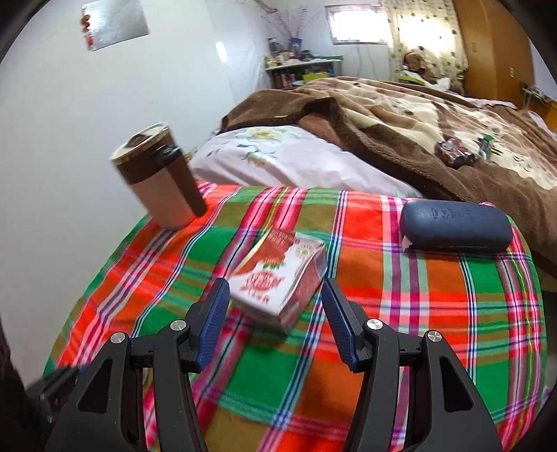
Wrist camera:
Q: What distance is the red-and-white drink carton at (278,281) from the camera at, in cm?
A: Depth: 13.4 centimeters.
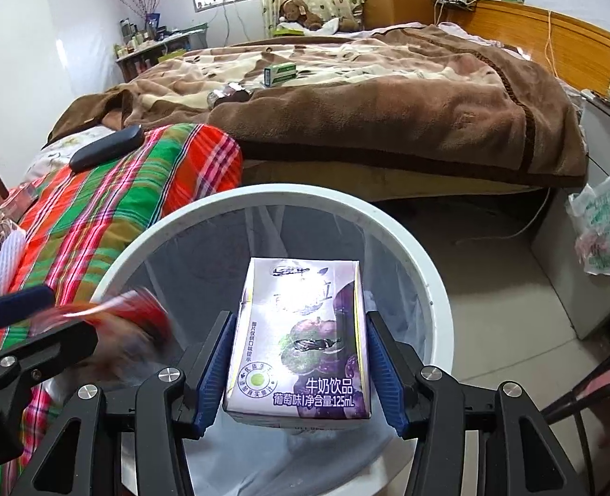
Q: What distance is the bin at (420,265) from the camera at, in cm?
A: Depth: 16.1 centimeters.
